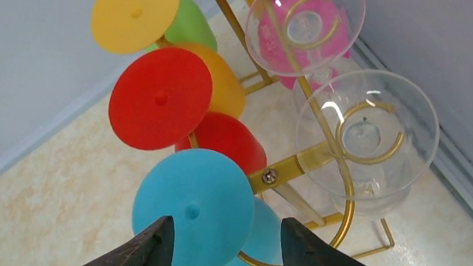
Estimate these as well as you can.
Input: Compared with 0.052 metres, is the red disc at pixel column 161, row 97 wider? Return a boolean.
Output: True
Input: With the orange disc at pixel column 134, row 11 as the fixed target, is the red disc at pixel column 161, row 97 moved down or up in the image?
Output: up
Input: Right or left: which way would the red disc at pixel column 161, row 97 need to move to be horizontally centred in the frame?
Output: right
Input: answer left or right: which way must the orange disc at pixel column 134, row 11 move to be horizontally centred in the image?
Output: right
